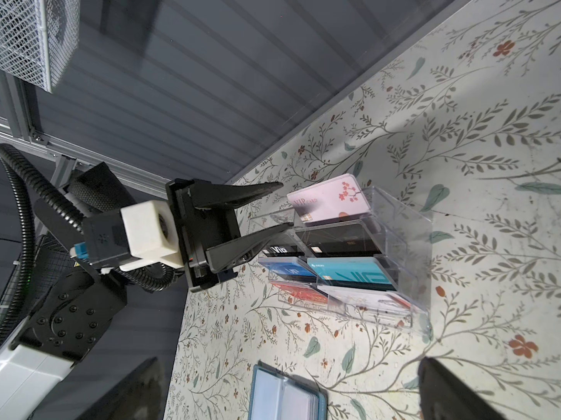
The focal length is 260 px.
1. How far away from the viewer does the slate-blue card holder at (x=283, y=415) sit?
32.9 cm
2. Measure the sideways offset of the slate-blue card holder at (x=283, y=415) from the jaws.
left 0.9 cm
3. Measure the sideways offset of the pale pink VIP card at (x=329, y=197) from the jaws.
right 3.5 cm
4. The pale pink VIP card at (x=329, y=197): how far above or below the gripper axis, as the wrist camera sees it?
up 0.5 cm
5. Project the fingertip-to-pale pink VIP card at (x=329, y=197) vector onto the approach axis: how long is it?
15.2 cm
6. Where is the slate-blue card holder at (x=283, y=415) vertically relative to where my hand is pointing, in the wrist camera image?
down 26.4 cm
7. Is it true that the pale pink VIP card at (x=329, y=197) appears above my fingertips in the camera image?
yes
